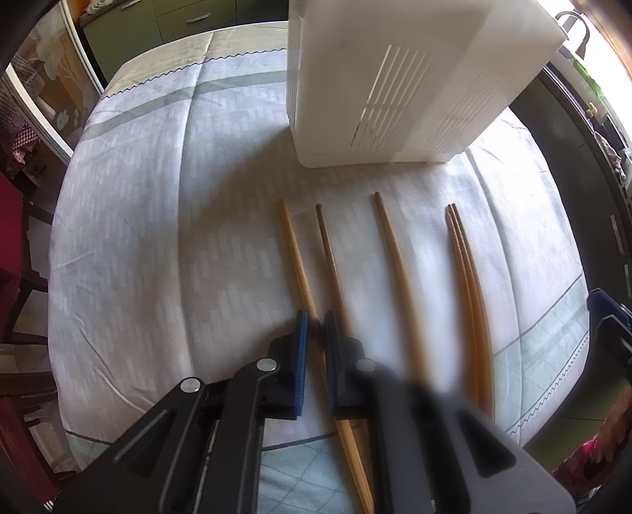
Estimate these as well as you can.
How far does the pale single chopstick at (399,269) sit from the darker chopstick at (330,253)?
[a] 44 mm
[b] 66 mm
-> a
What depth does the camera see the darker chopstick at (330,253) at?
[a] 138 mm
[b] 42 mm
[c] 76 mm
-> a
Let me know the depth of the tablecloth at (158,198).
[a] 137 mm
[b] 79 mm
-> a
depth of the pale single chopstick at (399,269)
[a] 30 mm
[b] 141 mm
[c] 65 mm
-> b
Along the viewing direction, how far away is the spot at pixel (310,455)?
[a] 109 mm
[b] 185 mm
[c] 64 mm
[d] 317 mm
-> a
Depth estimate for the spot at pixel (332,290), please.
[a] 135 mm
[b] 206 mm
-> a
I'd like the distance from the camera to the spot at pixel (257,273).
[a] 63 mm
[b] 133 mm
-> b
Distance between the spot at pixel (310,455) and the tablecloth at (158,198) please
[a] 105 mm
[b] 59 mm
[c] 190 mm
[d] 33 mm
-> c
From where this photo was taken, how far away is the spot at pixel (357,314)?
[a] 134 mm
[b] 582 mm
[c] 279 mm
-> a
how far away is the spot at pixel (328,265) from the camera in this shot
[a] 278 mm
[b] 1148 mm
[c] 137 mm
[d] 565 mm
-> c
